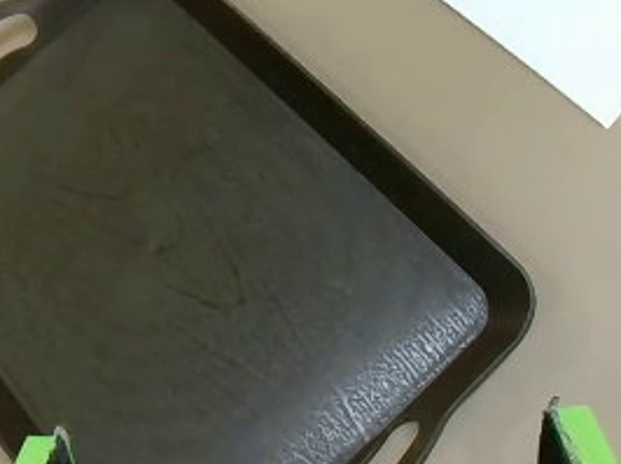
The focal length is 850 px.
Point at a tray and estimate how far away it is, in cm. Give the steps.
Location: (155, 248)
Opposite edges: (4, 444), (331, 95)
Span in the image = sqrt((331 - 4)^2 + (444 - 95)^2) = 478 px
Real span ≈ 29.1 cm
Depth = focal length * real span / span in the image = 850 * 29.1 / 478 = 51.7 cm
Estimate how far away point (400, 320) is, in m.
0.484
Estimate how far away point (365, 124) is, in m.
0.509
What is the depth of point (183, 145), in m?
0.542
